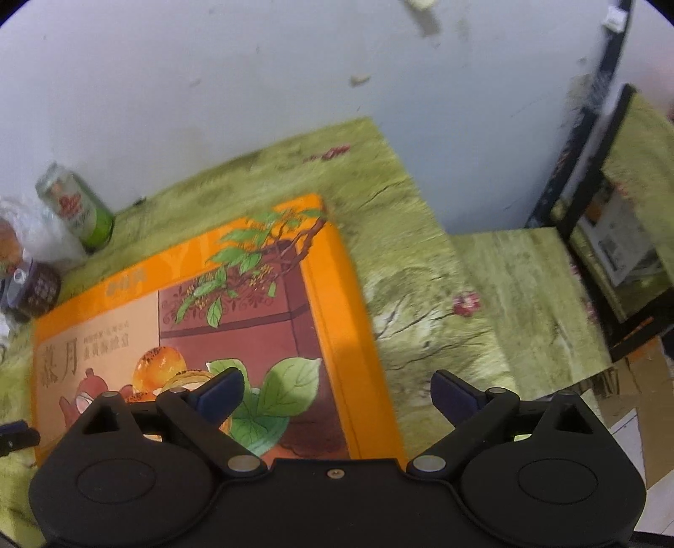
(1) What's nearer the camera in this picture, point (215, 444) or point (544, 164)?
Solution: point (215, 444)
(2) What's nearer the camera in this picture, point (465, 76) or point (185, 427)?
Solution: point (185, 427)
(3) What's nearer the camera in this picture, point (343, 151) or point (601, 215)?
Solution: point (343, 151)
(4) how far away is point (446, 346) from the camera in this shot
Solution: 0.25m.
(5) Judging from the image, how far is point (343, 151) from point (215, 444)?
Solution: 0.41m or so.
